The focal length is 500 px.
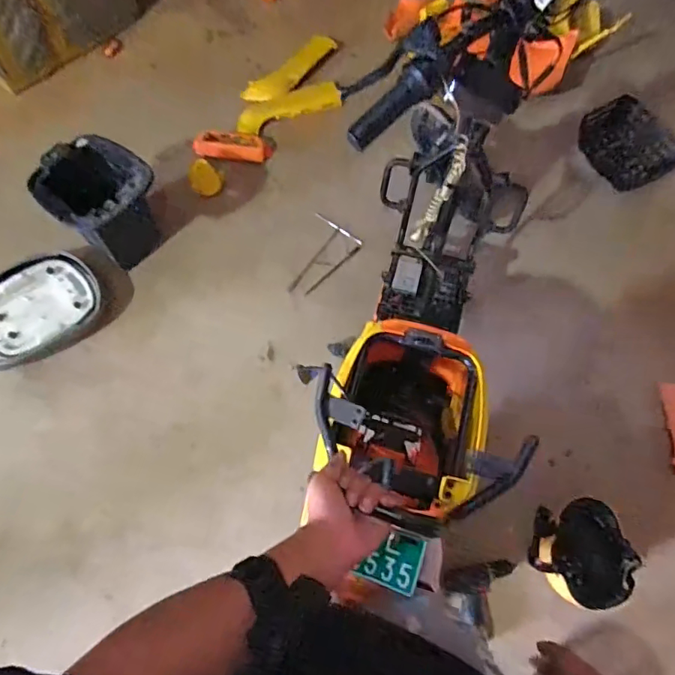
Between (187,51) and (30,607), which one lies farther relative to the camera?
(187,51)

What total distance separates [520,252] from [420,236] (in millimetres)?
922

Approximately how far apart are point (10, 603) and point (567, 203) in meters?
2.059

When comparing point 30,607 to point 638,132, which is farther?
point 638,132

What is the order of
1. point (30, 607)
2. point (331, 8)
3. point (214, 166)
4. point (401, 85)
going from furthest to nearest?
point (331, 8), point (214, 166), point (30, 607), point (401, 85)

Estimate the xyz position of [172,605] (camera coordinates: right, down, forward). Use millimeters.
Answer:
(-136, 221, 412)

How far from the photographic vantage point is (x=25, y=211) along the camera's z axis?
1.719 meters

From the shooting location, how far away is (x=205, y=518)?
1.425m

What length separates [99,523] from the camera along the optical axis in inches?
55.85

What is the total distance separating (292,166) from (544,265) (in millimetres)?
901

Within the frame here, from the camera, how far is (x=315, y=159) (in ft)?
5.205

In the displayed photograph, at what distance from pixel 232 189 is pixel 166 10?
2.505 feet

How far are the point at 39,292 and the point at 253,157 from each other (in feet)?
2.474

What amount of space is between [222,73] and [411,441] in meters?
1.680

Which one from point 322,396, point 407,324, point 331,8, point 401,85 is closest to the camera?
point 401,85

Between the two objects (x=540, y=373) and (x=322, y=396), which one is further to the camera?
(x=540, y=373)

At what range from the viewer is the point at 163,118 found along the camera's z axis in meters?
1.948

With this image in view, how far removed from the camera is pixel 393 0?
2.051 m

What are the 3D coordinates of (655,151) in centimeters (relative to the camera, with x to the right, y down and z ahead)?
(111.5, -65.3, 174.7)

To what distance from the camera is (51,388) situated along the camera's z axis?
1393 millimetres

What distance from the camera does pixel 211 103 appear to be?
2.038 m

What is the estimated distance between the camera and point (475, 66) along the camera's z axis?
0.804m

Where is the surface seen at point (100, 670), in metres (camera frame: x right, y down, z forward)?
(-0.170, 0.238, 0.357)
